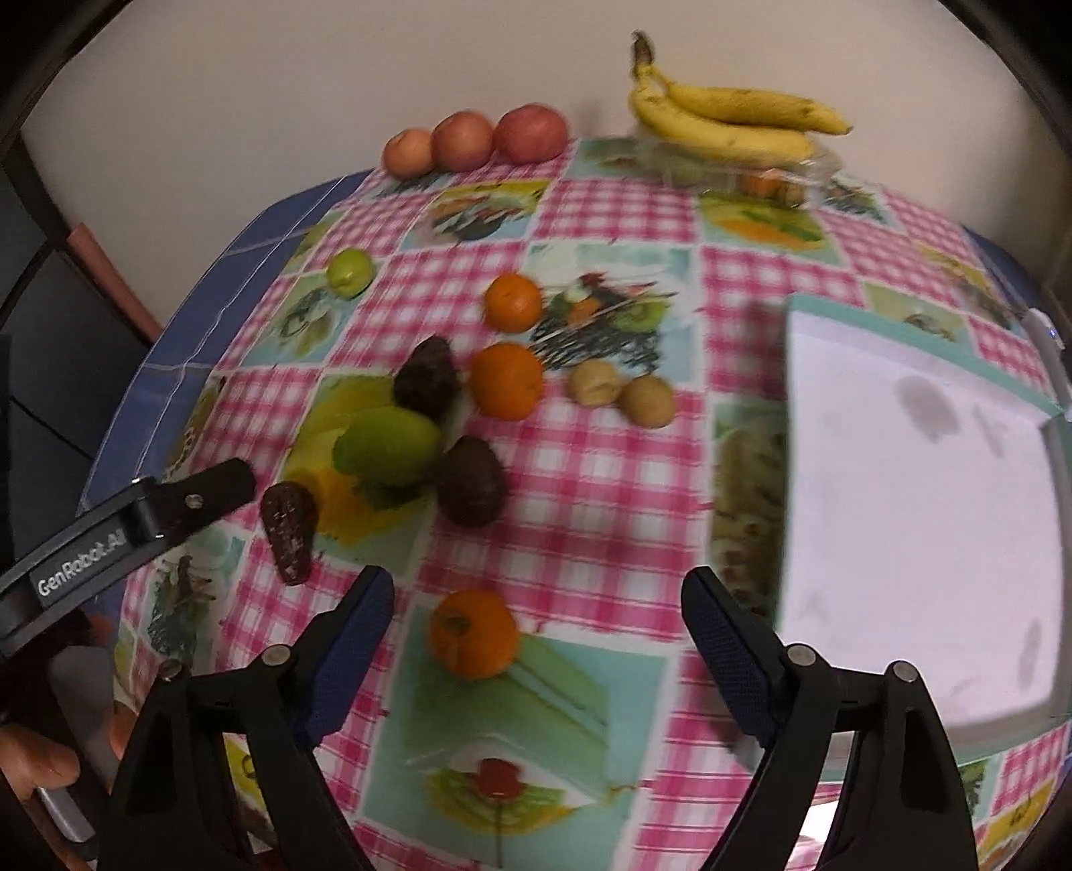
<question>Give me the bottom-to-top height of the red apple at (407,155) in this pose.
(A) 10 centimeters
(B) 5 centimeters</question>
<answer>(B) 5 centimeters</answer>
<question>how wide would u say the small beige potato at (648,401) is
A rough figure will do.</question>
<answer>3 centimeters</answer>
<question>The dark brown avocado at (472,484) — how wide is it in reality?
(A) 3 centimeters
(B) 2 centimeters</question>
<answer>(A) 3 centimeters</answer>
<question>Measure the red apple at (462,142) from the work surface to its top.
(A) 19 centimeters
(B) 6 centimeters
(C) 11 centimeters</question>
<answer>(B) 6 centimeters</answer>
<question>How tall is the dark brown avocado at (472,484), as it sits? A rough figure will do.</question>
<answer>3 centimeters</answer>
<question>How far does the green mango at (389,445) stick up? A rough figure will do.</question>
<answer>3 centimeters</answer>
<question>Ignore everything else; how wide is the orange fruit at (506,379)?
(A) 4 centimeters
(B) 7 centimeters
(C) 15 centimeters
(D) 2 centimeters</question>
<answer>(A) 4 centimeters</answer>
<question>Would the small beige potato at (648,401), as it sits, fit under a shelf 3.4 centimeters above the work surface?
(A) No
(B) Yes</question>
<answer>(B) Yes</answer>
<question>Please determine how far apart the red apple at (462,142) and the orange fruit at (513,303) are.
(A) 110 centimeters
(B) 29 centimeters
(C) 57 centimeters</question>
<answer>(B) 29 centimeters</answer>
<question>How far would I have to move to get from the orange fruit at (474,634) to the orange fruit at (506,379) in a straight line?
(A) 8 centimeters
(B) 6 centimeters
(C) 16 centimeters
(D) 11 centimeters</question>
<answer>(D) 11 centimeters</answer>
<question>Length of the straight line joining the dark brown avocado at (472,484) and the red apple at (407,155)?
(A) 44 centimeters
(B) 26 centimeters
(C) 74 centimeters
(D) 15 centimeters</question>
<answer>(A) 44 centimeters</answer>
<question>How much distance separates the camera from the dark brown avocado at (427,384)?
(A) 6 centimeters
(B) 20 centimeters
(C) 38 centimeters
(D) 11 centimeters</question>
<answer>(B) 20 centimeters</answer>
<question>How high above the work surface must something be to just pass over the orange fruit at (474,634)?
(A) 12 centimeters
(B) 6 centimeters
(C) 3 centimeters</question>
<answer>(C) 3 centimeters</answer>
